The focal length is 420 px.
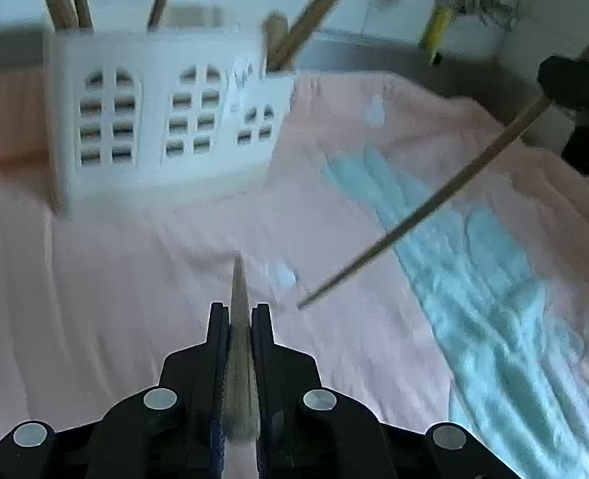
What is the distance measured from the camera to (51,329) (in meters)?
0.214

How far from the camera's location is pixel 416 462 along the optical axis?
0.238 feet

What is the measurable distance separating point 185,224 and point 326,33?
0.276m

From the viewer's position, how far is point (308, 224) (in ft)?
1.171

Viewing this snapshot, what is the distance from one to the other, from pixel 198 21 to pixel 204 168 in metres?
0.119

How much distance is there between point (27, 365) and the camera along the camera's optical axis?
0.629 feet

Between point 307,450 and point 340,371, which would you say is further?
point 340,371

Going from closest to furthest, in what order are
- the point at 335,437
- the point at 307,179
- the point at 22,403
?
1. the point at 335,437
2. the point at 22,403
3. the point at 307,179

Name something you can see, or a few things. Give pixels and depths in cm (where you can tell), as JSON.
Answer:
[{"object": "chopstick", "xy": [238, 357]}, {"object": "white slotted utensil holder", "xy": [161, 125], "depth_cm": 27.0}]

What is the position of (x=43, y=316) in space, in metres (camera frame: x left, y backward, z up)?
(0.149, -0.217, -0.049)

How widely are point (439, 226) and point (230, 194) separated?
8.40 inches

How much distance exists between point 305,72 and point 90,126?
256 millimetres

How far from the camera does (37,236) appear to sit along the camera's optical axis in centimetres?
25.8

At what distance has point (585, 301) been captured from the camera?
383 mm

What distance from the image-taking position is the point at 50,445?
0.062 metres

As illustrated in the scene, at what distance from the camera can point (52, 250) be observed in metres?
0.255

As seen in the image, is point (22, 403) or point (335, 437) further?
point (22, 403)

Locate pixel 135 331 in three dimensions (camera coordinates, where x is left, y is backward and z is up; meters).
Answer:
(0.093, -0.233, -0.056)
